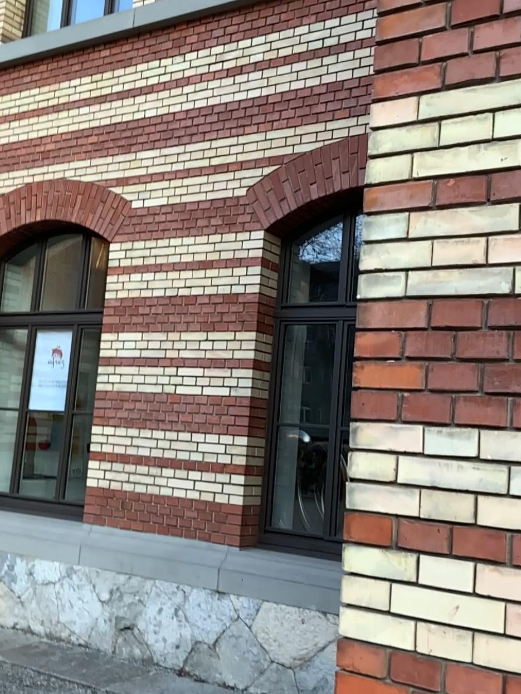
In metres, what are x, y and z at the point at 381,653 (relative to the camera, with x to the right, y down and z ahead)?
(0.27, 0.67, 1.96)

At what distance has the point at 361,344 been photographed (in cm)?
210

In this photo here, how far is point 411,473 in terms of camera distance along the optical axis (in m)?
1.98

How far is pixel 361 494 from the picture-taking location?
2.04 metres

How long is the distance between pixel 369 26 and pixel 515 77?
0.51 meters

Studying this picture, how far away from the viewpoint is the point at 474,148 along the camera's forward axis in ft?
6.56

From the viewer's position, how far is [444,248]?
6.58 ft

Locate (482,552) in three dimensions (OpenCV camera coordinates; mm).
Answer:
(462, 429, 1861)

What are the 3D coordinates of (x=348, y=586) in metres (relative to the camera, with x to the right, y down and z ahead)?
(0.20, 0.55, 2.03)

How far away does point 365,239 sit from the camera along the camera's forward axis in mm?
2114

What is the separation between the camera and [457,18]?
81.4 inches

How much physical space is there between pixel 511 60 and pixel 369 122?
1.21ft

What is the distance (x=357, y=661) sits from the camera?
6.54 feet

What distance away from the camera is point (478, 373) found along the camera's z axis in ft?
6.32
